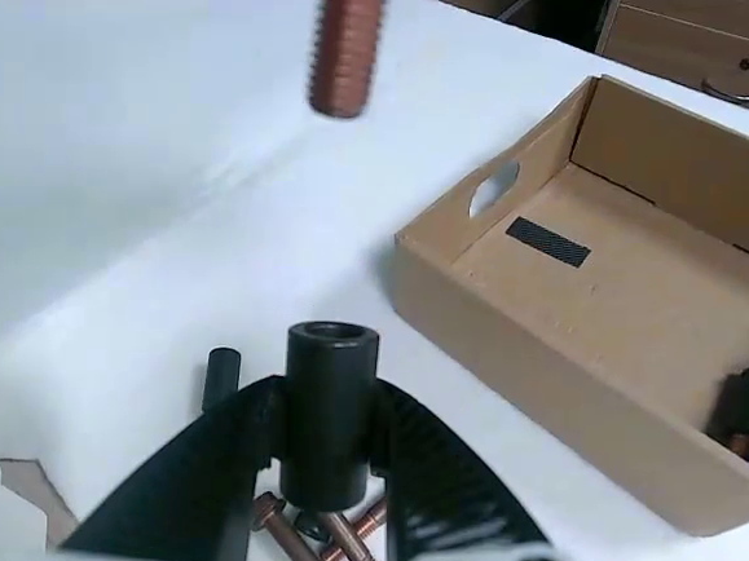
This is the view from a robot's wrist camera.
What would you say the width of the black sleeve @ [333, 410] is? Answer in m.
=> 0.019
Longest side of the black sleeve @ [333, 410] — how long? Answer in m.
=> 0.044
Depth estimate for the black sleeve @ [333, 410], please. Answer in m.
=> 0.126
